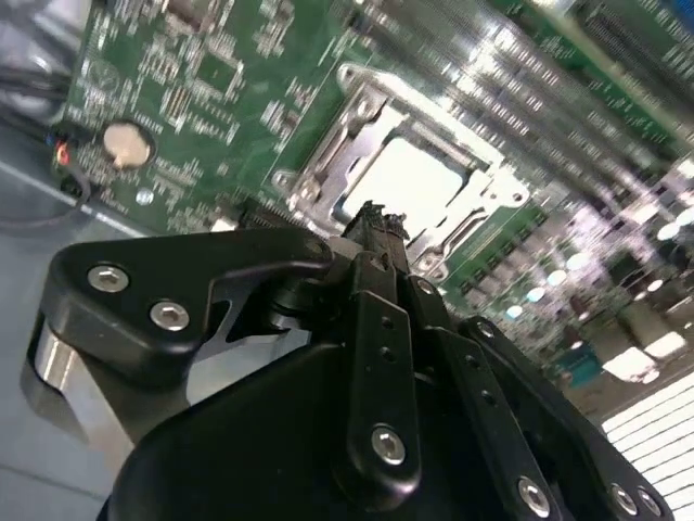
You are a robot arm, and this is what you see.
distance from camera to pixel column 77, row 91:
7.2 inches
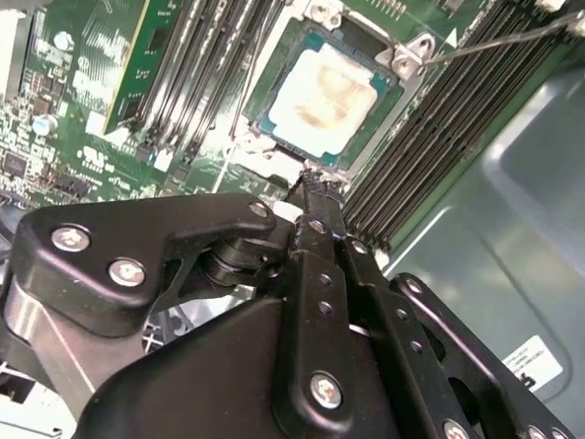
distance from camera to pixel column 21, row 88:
7.6 inches
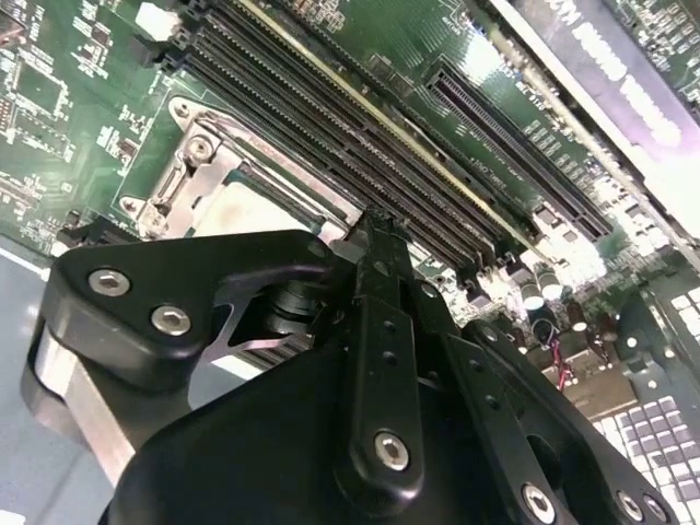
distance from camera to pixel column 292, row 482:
2.3 inches
